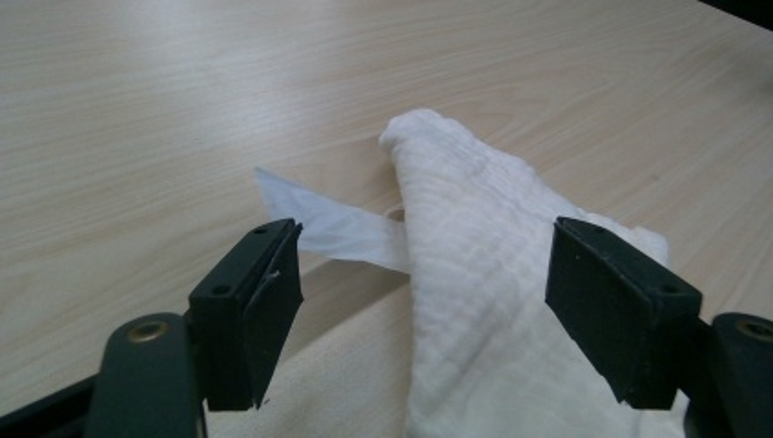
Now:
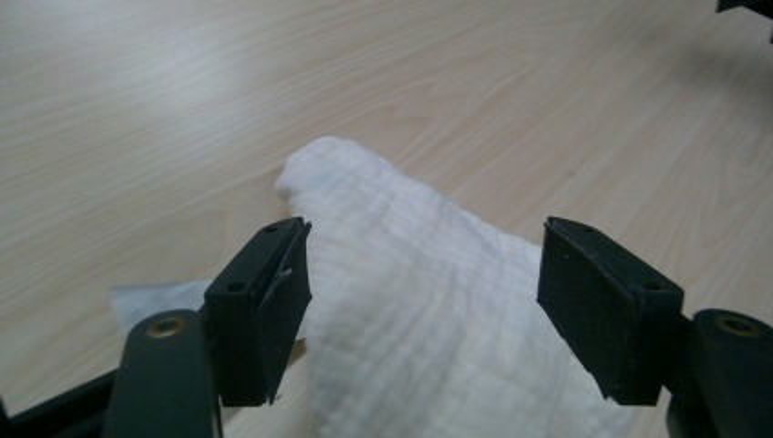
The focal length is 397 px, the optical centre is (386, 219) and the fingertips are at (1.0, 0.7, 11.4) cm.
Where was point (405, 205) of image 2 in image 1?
[499, 169]
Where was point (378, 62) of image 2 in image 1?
[465, 66]
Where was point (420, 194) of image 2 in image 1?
[512, 163]
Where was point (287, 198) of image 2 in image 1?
[390, 149]
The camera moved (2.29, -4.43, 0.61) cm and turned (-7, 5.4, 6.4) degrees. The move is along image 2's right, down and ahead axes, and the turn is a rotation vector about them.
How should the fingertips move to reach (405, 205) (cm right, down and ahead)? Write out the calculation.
Match in image 1: (499, 169)
Lens distortion: small
With the camera's turn undone = (499, 169) rotated by (7, -5.4, -6.4) degrees = (453, 110)
Disparity in y = 110 - 205 = -95 px
Pixels from centre = 110 - 219 = -109 px
Depth = (focal length * move down - pixels from centre * move ahead) / disparity = (397 * (-4.43) - (-109) * 0.61) / (-95) = (-1758.71 - (-66.49)) / (-95) = -1692.22 / (-95) = 17.8 cm
Right of the camera = (x - centre x) * depth / focal length = (405 - 386) * 17.8 / 397 = 0.9 cm
Down from the camera = (y - centre y) * depth / focal length = (205 - 219) * 17.8 / 397 = -0.6 cm
Offset = (right, down, depth) - fingertips = (0.9, -0.6, 17.8) - (1.0, 0.7, 11.4) = (-0.1, -1.3, 6.4) cm
Between the fingers? no
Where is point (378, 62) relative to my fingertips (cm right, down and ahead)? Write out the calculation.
Match in image 1: (465, 66)
Lens distortion: small
With the camera's turn undone = (465, 66) rotated by (7, -5.4, -6.4) degrees = (409, 3)
Disparity in y = 3 - 62 = -59 px
Pixels from centre = 3 - 219 = -216 px
Depth = (focal length * move down - pixels from centre * move ahead) / disparity = (397 * (-4.43) - (-216) * 0.61) / (-59) = (-1758.71 - (-131.76)) / (-59) = -1626.95 / (-59) = 27.6 cm
Right of the camera = (x - centre x) * depth / focal length = (378 - 386) * 27.6 / 397 = -0.6 cm
Down from the camera = (y - centre y) * depth / focal length = (62 - 219) * 27.6 / 397 = -10.9 cm
Offset = (right, down, depth) - fingertips = (-0.6, -10.9, 27.6) - (1.0, 0.7, 11.4) = (-1.6, -11.6, 16.2) cm
Between the fingers? no
